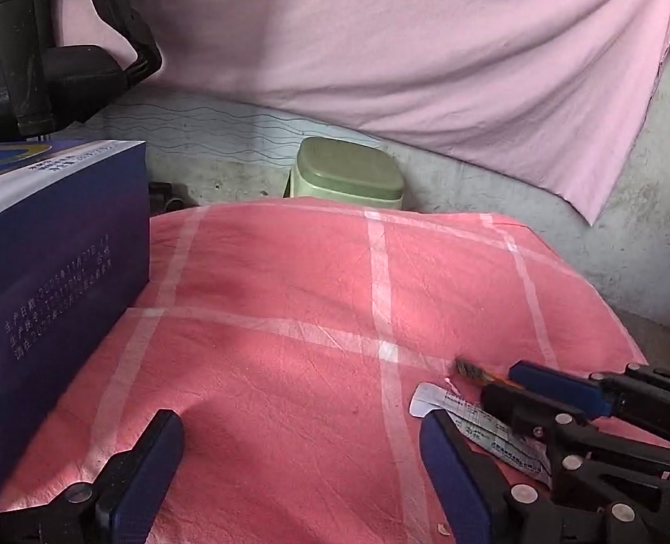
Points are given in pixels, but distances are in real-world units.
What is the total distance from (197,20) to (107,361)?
0.891m

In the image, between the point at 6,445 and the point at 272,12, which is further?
the point at 272,12

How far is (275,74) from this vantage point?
0.823 m

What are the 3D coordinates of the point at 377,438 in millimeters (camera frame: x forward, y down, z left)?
(129, 59, -16)

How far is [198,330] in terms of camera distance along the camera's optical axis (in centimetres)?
15.0

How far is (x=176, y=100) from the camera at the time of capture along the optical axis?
874 millimetres

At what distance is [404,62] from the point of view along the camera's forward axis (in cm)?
79.9

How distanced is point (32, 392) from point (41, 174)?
7.1 cm

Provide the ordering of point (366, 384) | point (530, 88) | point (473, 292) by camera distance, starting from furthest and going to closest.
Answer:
1. point (530, 88)
2. point (473, 292)
3. point (366, 384)

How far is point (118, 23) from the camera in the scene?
44.7 cm

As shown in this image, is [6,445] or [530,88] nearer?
[6,445]

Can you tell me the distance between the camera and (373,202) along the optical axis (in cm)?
79.2

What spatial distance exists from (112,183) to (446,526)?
6.87 inches

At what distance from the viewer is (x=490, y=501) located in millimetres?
69

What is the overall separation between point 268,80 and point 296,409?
34.58 inches

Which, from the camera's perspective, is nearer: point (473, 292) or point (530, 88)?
point (473, 292)

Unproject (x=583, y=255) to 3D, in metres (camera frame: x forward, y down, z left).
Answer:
(1.202, -0.086, -0.917)

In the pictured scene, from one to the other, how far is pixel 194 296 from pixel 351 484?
0.107 metres

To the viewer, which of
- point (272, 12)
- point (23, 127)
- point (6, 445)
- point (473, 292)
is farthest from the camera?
point (272, 12)

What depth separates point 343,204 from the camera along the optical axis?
9.73 inches

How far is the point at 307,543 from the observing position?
3.62 inches

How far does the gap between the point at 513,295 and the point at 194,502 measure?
209 millimetres

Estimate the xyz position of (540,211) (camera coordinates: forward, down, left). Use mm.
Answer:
(1101, -209, -663)
